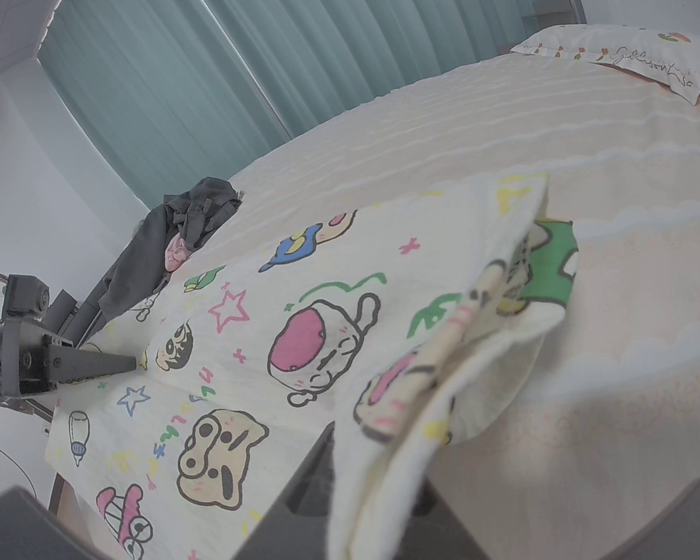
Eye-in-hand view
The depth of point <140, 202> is 1.92 m.
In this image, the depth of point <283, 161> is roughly 0.73 m.
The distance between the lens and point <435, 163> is 0.23 m.
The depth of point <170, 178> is 1.74 m.
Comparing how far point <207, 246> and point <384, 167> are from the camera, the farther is point <207, 246>.
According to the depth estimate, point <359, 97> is 1.21 m from the camera.
